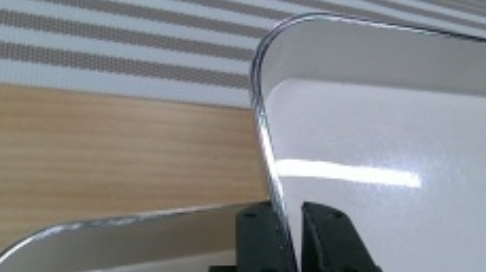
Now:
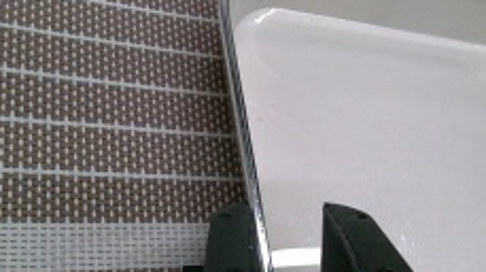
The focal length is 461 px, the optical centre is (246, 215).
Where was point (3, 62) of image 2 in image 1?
out of view
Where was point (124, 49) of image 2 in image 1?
out of view
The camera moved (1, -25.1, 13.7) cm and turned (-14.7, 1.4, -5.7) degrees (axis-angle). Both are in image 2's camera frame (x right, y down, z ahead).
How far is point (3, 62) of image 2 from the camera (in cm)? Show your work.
In image 1: out of view, so can't triangulate
Depth ~ 11.0 cm
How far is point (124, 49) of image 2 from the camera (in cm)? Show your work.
In image 1: out of view, so can't triangulate
Depth ~ 12.4 cm
